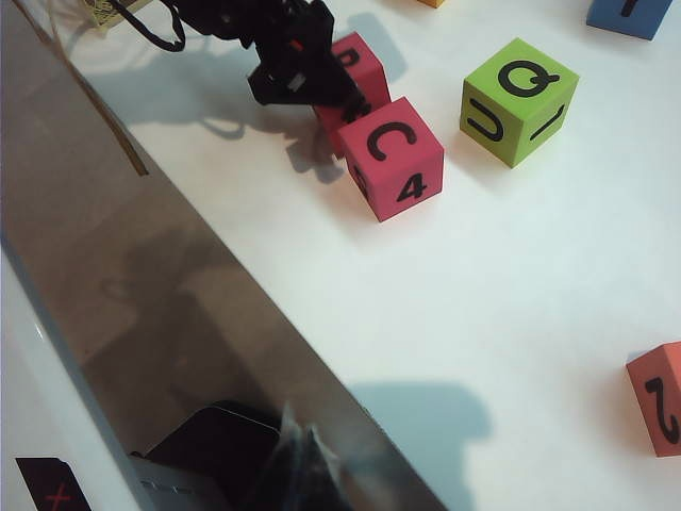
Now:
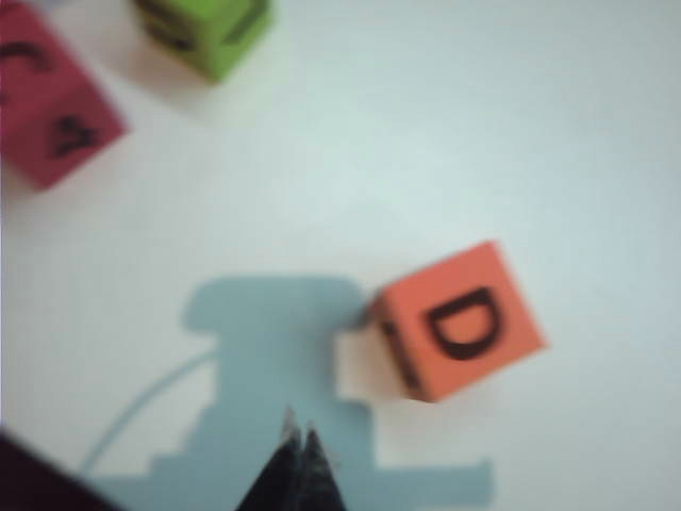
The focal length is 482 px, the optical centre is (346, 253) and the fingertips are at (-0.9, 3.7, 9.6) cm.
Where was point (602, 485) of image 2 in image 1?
out of view
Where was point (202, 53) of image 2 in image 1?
[510, 144]
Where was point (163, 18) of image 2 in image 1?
[487, 115]
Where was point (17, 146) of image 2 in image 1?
[380, 189]
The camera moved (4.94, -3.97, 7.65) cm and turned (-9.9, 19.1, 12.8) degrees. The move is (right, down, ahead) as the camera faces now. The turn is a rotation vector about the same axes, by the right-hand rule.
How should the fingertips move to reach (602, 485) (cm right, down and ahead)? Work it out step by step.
Match in image 1: out of view, so can't triangulate
Estimated depth ~ 23.2 cm
Right of the camera = (x - centre x) * depth / focal length = (602 - 346) * 23.2 / 482 = 12.3 cm
Down from the camera = (y - centre y) * depth / focal length = (485 - 253) * 23.2 / 482 = 11.2 cm
Offset = (right, down, depth) - fingertips = (12.3, 11.2, 23.2) - (-0.9, 3.7, 9.6) = (13.2, 7.5, 13.6) cm
Would the fingertips close on that exact spot? no
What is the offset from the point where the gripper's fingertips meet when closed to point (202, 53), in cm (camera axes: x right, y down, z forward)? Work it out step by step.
Match in image 1: (510, 144)
Lens distortion: small
Without the rotation = (510, 144) rotated by (9.9, -19.1, -12.8) degrees = (311, 43)
Shift in x = 311 - 202 = 109 px
Pixels from centre = 311 - 346 = -35 px
Depth = (focal length * move right - pixels from centre * move ahead) / shift = (482 * 4.94 - (-35) * 7.65) / 109 = (2381.08 - (-267.75)) / 109 = 2648.83 / 109 = 24.3 cm
Right of the camera = (x - centre x) * depth / focal length = (202 - 346) * 24.3 / 482 = -7.3 cm
Down from the camera = (y - centre y) * depth / focal length = (53 - 253) * 24.3 / 482 = -10.1 cm
Offset = (right, down, depth) - fingertips = (-7.3, -10.1, 24.3) - (-0.9, 3.7, 9.6) = (-6.4, -13.8, 14.7) cm
Would the fingertips close on that exact spot? no
